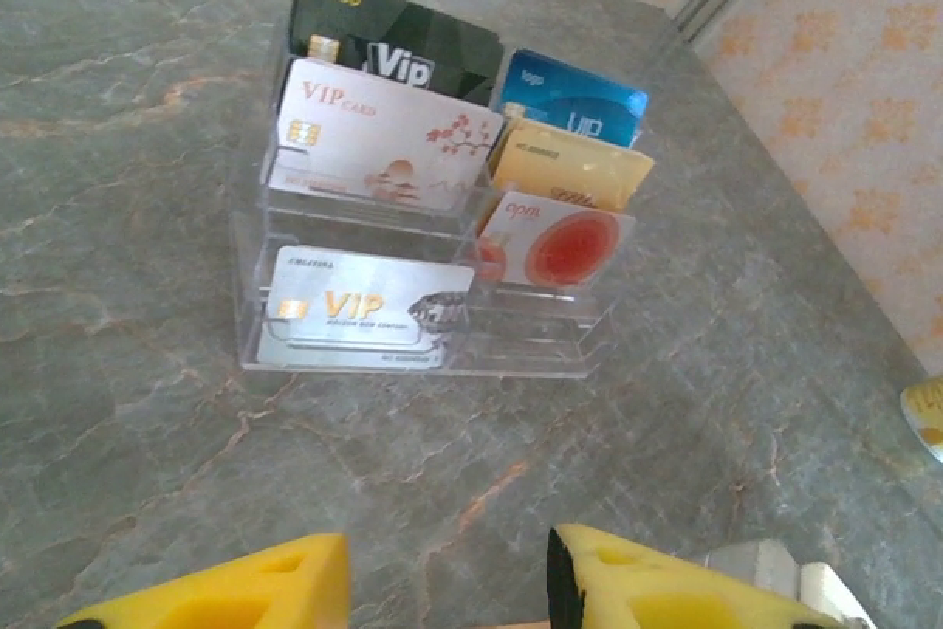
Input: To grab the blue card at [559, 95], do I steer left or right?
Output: right
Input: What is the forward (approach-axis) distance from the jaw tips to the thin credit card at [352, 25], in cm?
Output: around 19.4 cm
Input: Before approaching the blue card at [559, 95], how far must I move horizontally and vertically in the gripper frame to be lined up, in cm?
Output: right: 5.3 cm, up: 4.8 cm
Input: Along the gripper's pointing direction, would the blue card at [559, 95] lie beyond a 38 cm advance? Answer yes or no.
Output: no
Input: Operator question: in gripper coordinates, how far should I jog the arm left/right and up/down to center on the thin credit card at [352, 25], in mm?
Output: left: 38 mm, up: 77 mm
